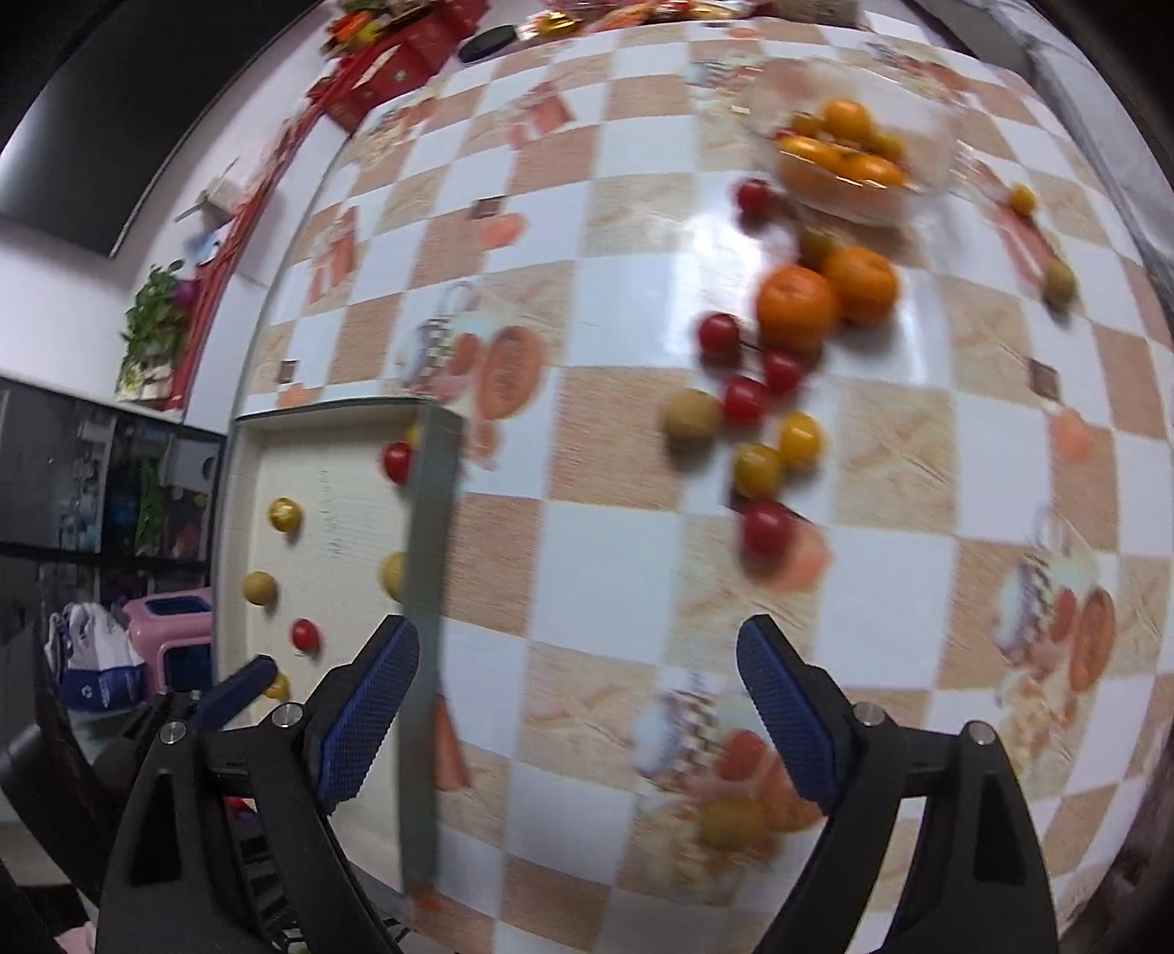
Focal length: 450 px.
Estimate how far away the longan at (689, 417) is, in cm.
18.2
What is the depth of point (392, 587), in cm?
20.7
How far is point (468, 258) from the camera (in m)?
0.25
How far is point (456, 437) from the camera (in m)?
0.22
